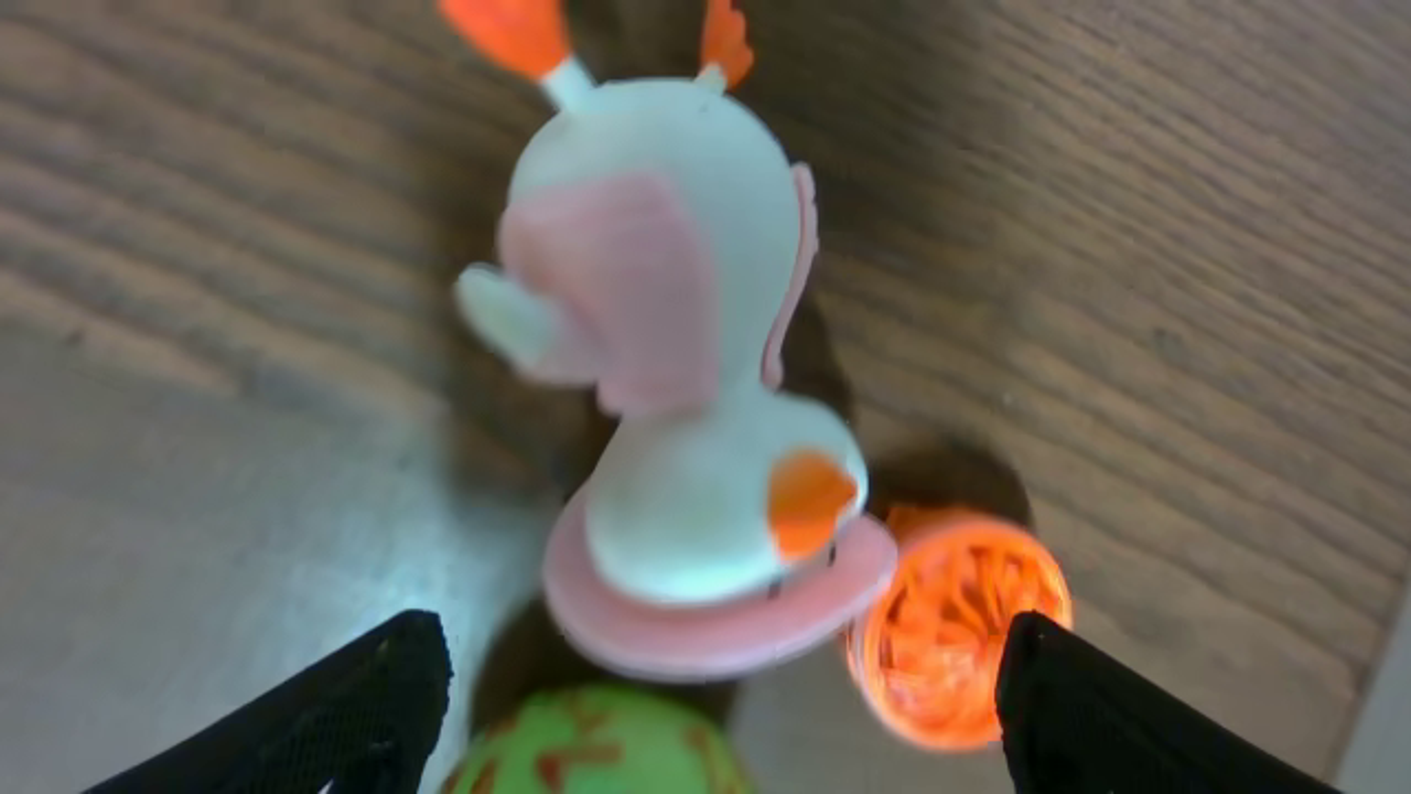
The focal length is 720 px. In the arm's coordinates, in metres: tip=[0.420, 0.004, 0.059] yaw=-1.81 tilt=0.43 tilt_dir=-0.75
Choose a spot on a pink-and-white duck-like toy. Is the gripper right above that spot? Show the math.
Pink-and-white duck-like toy: pixel (660, 442)
Going straight down, the gripper lands at: (673, 590)
Offset right in the picture ≈ -0.002 m
Offset up in the picture ≈ 0.024 m
Picture right, in the arm's axes = (cos(yaw), sin(yaw)) = (cos(-1.81), sin(-1.81)) = (-0.237, -0.972)
Picture up, in the arm's axes = (-sin(yaw), cos(yaw)) = (0.972, -0.237)
Move = offset right * picture right + offset up * picture up = -0.002 * (-0.237, -0.972) + 0.024 * (0.972, -0.237) = (0.024, -0.004) m
Target = tip + move = (0.420, 0.004) + (0.024, -0.004) = (0.444, 0.000) m
Length of the move = sqrt(0.024^2 + (-0.004)^2) = 0.024 m
Lined up (within 0.02 m)? 0.024 >= 0.02, so no
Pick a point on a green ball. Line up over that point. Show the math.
Green ball: pixel (587, 746)
Going straight down, the gripper lands at: (673, 590)
Offset right in the picture ≈ -0.013 m
Offset up in the picture ≈ -0.034 m
Picture right, in the arm's axes = (cos(yaw), sin(yaw)) = (cos(-1.81), sin(-1.81)) = (-0.237, -0.972)
Picture up, in the arm's axes = (-sin(yaw), cos(yaw)) = (0.972, -0.237)
Move = offset right * picture right + offset up * picture up = -0.013 * (-0.237, -0.972) + (-0.034) * (0.972, -0.237) = (-0.030, 0.021) m
Target = tip + move = (0.420, 0.004) + (-0.030, 0.021) = (0.390, 0.025) m
Length of the move = sqrt((-0.030)^2 + 0.021^2) = 0.037 m
Lined up before the move (within 0.02 m)? 0.037 >= 0.02, so no
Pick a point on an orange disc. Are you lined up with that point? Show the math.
Orange disc: pixel (957, 629)
Going straight down, the gripper lands at: (673, 590)
Offset right in the picture ≈ 0.064 m
Offset up in the picture ≈ -0.019 m
Picture right, in the arm's axes = (cos(yaw), sin(yaw)) = (cos(-1.81), sin(-1.81)) = (-0.237, -0.972)
Picture up, in the arm's axes = (-sin(yaw), cos(yaw)) = (0.972, -0.237)
Move = offset right * picture right + offset up * picture up = 0.064 * (-0.237, -0.972) + (-0.019) * (0.972, -0.237) = (-0.034, -0.058) m
Target = tip + move = (0.420, 0.004) + (-0.034, -0.058) = (0.386, -0.054) m
Length of the move = sqrt((-0.034)^2 + (-0.058)^2) = 0.067 m
Lined up (within 0.02 m)? 0.067 >= 0.02, so no
